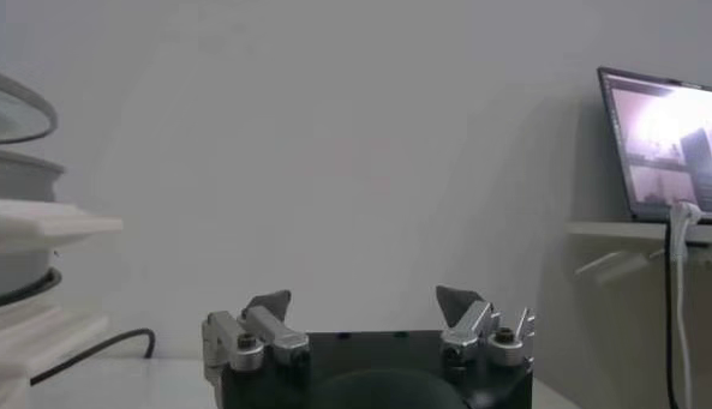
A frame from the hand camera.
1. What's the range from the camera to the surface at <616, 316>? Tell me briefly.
Somewhere near 63 cm.
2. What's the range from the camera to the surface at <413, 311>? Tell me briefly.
Somewhere near 56 cm.
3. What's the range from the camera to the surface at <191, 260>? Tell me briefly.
Somewhere near 51 cm.
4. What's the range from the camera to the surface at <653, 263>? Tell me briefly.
Somewhere near 50 cm.
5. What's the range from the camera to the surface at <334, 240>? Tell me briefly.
Somewhere near 54 cm.
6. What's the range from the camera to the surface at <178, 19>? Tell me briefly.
Somewhere near 50 cm.
